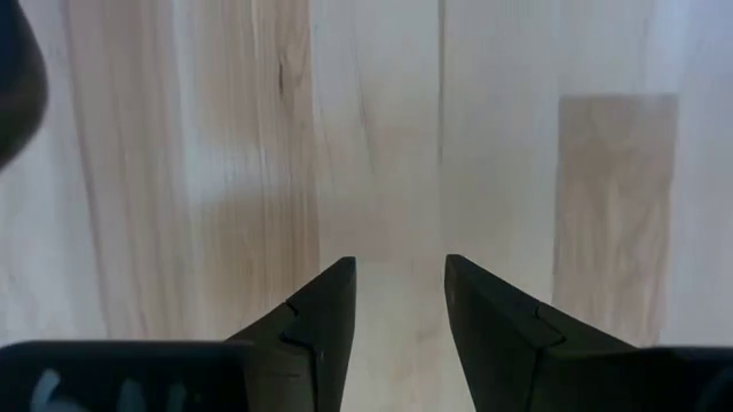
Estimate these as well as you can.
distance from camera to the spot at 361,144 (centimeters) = 13
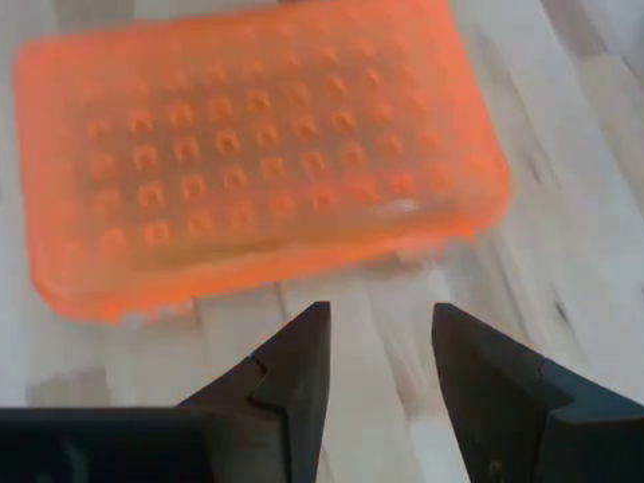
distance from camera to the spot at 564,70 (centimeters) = 28
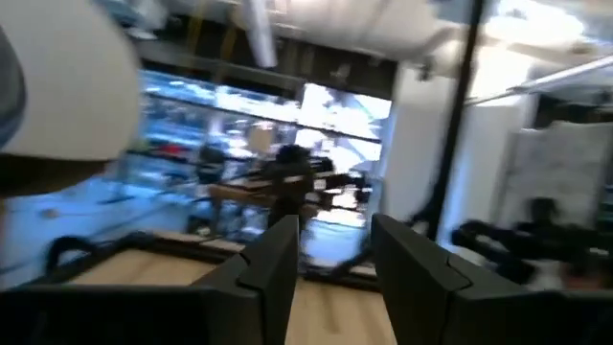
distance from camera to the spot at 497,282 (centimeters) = 6
